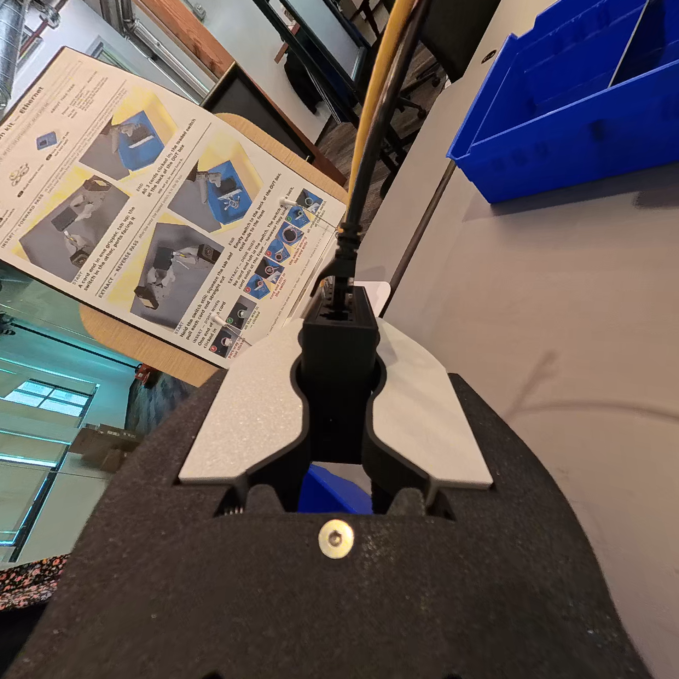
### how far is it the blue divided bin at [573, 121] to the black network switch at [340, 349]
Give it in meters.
0.35 m

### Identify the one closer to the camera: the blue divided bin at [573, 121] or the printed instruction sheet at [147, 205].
the blue divided bin

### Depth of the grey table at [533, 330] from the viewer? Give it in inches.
11 in

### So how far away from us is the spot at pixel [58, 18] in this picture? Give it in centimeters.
253 cm

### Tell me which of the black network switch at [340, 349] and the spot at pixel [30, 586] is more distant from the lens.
the spot at pixel [30, 586]

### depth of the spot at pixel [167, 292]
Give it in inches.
14 in

